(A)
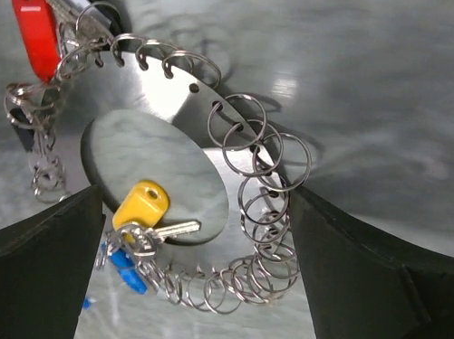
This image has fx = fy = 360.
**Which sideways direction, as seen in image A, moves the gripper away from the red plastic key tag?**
right

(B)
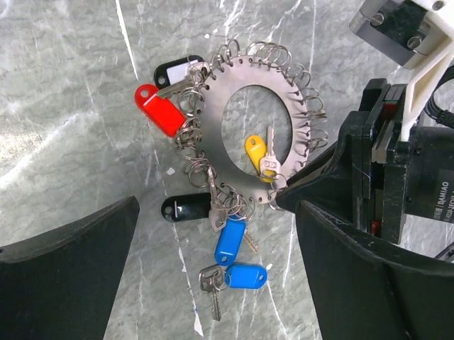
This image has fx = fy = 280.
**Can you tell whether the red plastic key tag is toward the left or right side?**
left

